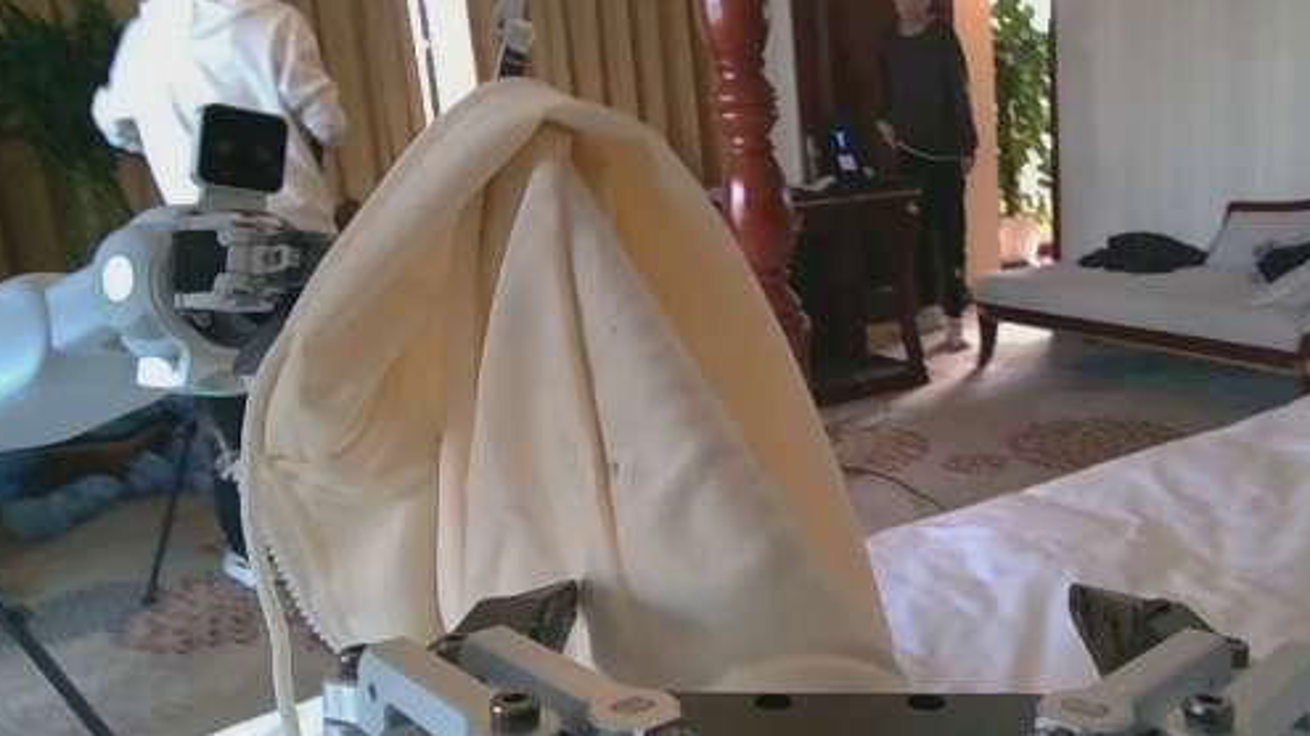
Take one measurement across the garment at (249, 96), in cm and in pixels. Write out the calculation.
Physical size ≈ 55.4 cm
Edges: (112, 70), (341, 114)
Size in the image = √((341 − 112)² + (114 − 70)²) = 233 px
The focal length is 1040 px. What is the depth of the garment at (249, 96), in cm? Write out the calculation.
Distance from the camera = focal length × physical size ÷ size in the image = 1040 × 55.4 ÷ 233 = 247.3 cm
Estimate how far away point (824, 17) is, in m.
5.12
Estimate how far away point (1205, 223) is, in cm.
422.5
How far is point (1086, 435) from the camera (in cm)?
342.0
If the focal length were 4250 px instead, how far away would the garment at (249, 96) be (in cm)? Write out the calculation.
Distance from the camera = focal length × physical size ÷ size in the image = 4250 × 55.4 ÷ 233 = 1010.5 cm
